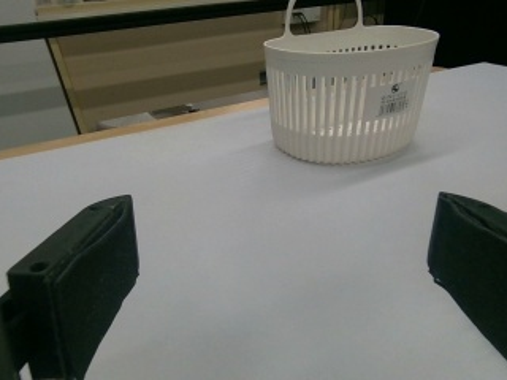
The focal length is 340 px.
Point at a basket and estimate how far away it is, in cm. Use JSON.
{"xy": [349, 75], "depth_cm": 27.0}
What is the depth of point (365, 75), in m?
0.272
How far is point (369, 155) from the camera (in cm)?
31.6
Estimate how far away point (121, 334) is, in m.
0.180
